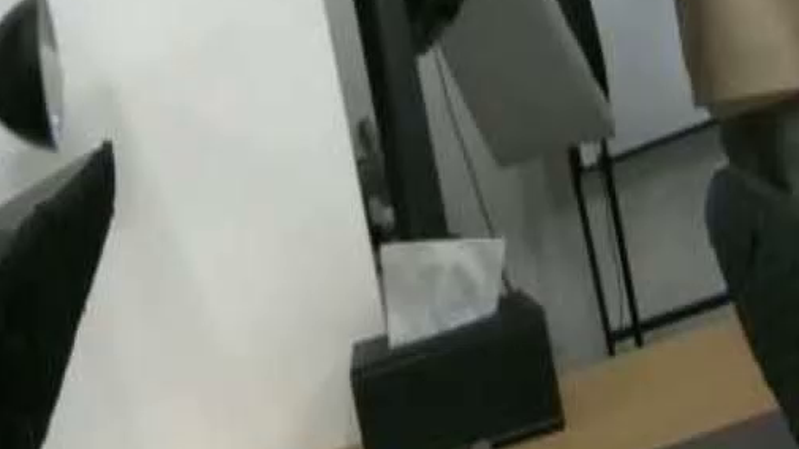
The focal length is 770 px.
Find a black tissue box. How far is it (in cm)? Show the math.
Position in the image: (469, 386)
Opposite edges: (357, 410), (550, 357)
Size in pixels = sqrt((550 - 357)^2 + (410 - 357)^2) = 200 px
Physical size: about 19.1 cm
Depth = focal length * physical size / size in pixels = 770 * 19.1 / 200 = 73.5 cm
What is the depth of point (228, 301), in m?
0.992
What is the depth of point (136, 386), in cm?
100.9
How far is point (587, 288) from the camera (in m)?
3.228
